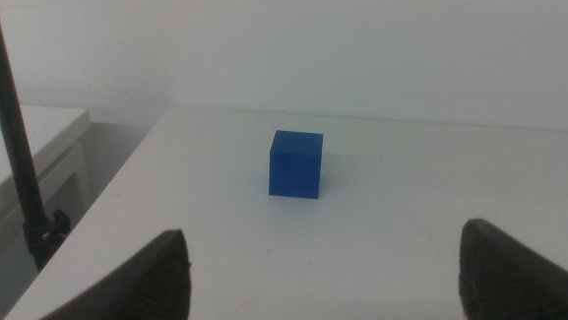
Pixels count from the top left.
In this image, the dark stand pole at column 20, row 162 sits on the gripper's left.
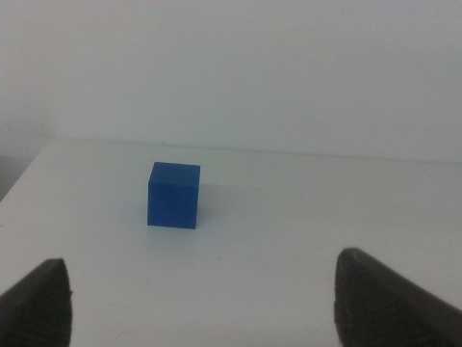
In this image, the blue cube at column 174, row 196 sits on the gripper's left.
